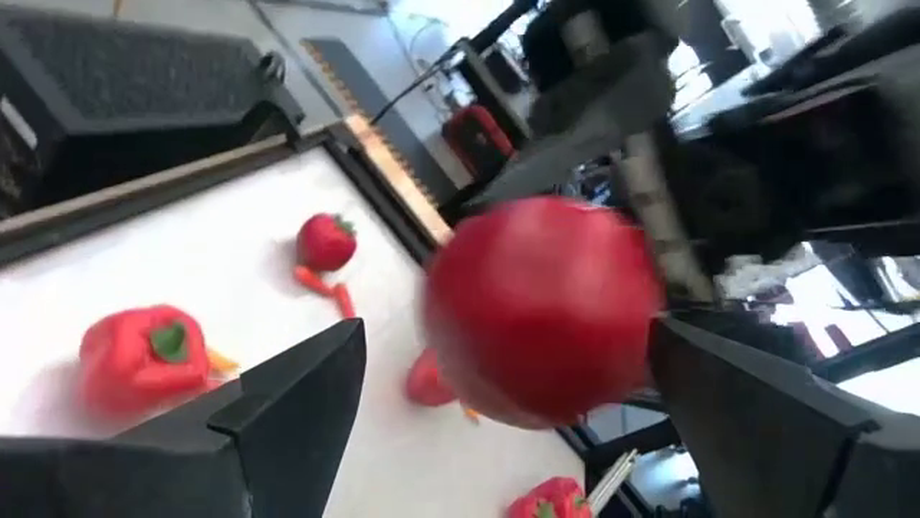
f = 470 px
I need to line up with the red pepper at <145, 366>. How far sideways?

21.5 cm left.

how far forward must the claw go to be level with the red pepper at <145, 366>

Around 16.0 cm.

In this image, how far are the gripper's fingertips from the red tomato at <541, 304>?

Around 1.3 cm.

